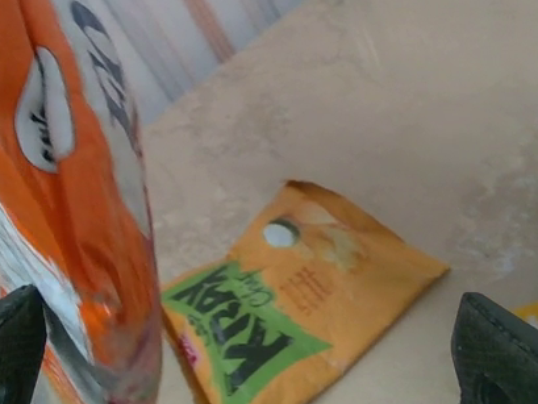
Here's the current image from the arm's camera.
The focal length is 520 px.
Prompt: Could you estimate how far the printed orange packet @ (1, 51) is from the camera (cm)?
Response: ~8 centimeters

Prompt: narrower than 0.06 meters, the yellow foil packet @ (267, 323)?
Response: no

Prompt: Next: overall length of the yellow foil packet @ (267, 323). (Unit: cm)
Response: ~17 centimeters

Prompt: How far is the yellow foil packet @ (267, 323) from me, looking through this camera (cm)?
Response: ~34 centimeters

